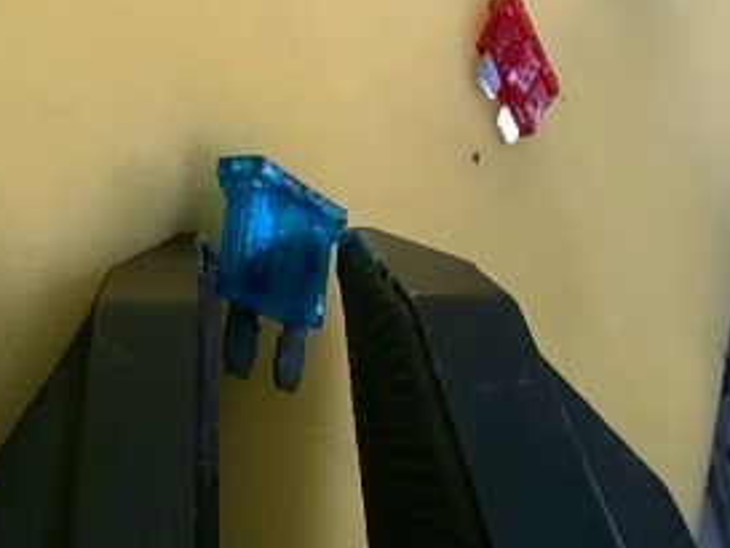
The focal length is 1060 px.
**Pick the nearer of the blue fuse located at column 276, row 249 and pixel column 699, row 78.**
The blue fuse located at column 276, row 249.

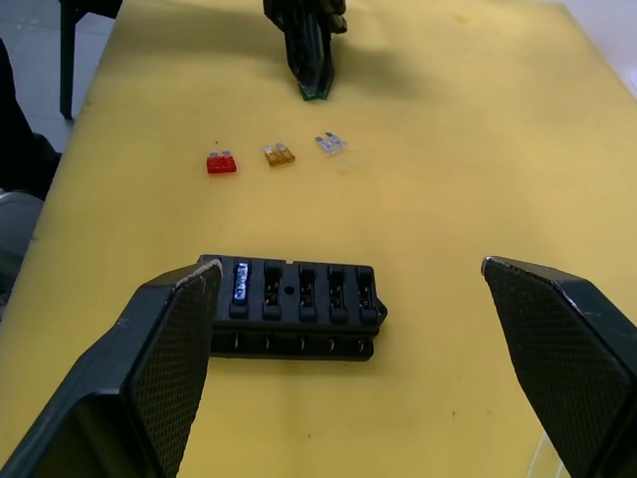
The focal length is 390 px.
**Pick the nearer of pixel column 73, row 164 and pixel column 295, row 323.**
Pixel column 295, row 323.

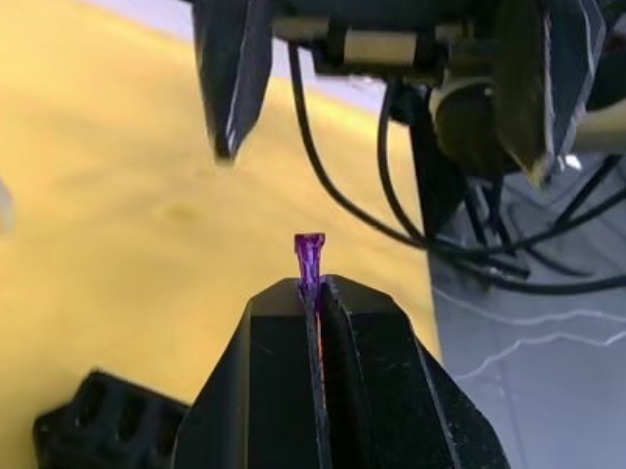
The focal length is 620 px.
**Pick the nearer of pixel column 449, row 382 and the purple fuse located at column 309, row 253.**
Pixel column 449, row 382.

